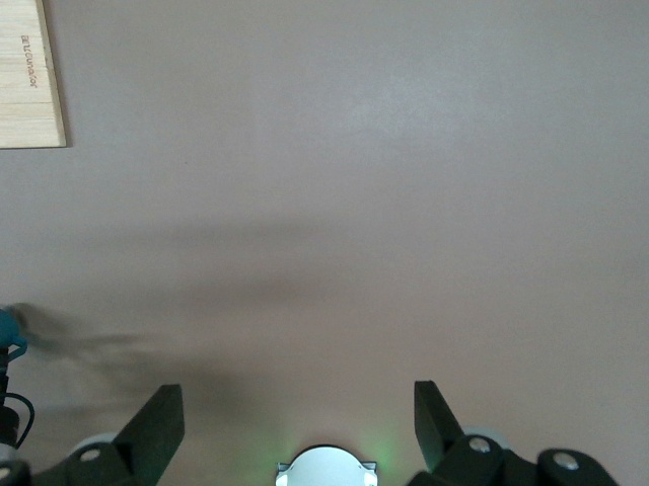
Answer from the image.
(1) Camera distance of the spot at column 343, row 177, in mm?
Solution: 611 millimetres
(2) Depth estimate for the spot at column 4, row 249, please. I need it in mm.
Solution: 649 millimetres
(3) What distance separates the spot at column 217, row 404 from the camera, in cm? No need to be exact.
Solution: 70 centimetres
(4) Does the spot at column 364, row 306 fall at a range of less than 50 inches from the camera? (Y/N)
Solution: Y
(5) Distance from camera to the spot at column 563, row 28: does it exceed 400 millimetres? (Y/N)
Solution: Y
